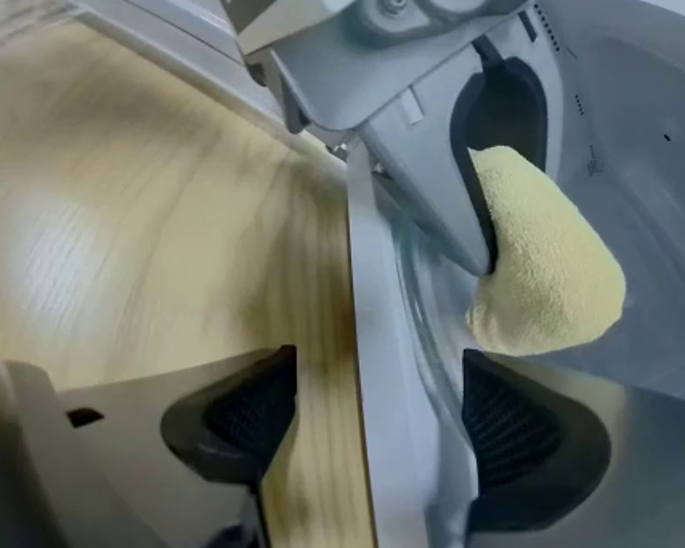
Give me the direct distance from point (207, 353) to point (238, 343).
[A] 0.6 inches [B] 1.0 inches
A
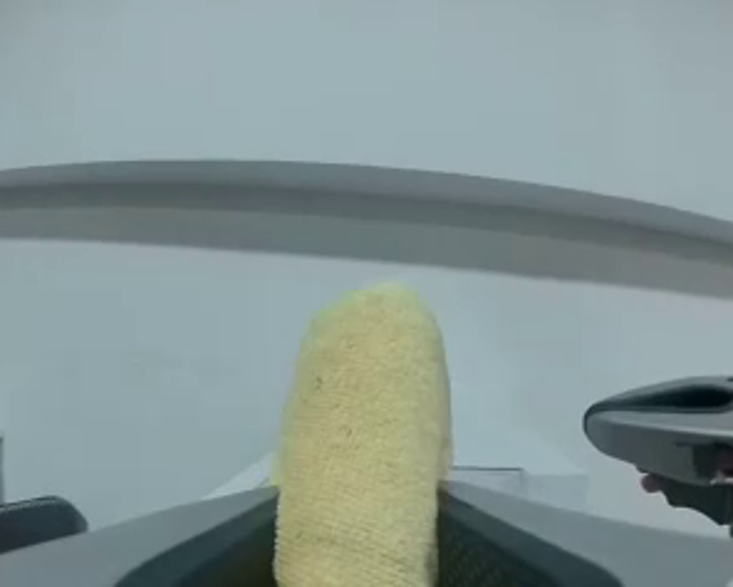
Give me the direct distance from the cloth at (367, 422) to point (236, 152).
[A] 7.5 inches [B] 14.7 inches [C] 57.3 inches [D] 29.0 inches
D
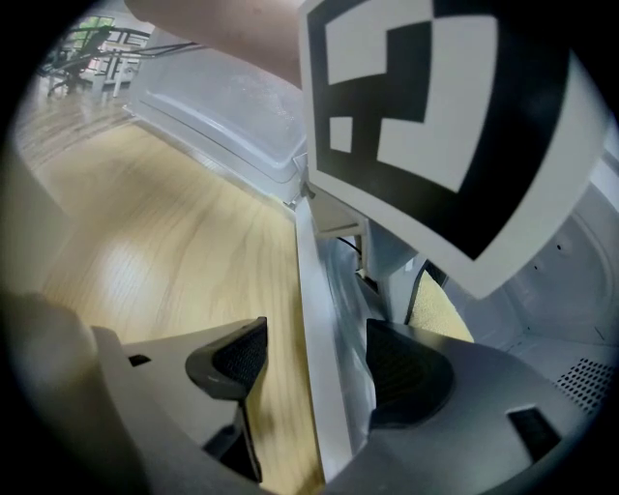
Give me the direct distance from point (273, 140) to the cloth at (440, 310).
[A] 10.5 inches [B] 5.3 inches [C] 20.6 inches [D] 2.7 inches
A
